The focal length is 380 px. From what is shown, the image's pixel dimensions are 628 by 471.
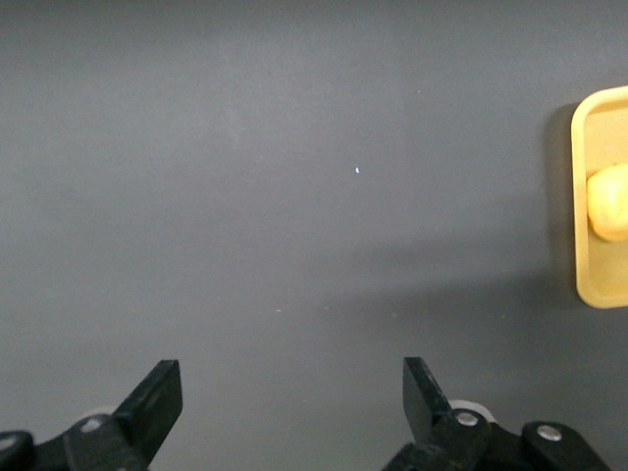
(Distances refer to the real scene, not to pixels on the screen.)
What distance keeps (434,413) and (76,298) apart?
583 millimetres

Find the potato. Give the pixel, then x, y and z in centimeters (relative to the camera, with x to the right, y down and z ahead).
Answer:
[610,201], at (33.4, -4.3, 42.9)

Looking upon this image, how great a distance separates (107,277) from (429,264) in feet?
1.476

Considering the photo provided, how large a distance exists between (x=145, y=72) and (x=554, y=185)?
538 millimetres

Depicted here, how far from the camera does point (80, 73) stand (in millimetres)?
484

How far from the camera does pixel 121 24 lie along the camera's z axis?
1.541ft

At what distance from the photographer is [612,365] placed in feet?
1.701

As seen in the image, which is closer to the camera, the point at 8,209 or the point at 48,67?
the point at 48,67

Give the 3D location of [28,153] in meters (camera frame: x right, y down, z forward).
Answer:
(-0.390, -0.117, 0.510)

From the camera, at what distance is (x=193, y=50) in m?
0.471

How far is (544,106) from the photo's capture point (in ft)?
1.506

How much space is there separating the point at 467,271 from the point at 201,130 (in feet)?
1.296

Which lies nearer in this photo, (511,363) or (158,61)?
(158,61)

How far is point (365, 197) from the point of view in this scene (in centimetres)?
49.4

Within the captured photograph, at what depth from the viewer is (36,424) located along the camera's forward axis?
59.7cm

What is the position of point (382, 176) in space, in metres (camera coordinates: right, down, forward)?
(0.083, -0.081, 0.487)

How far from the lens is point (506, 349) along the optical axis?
1.717ft

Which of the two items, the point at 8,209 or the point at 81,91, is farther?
the point at 8,209
